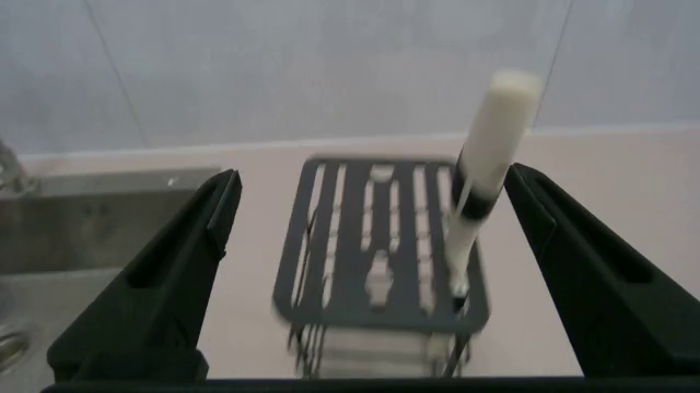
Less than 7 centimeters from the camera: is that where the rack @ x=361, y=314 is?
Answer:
No.
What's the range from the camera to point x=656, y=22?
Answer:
Approximately 58.2 centimeters.
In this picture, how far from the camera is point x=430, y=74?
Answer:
Approximately 61.9 centimeters.
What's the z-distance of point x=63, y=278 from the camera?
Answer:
Approximately 64.9 centimeters.
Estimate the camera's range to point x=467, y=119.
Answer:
Approximately 67.2 centimeters.
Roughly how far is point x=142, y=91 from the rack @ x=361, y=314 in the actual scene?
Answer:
Approximately 61.9 centimeters.
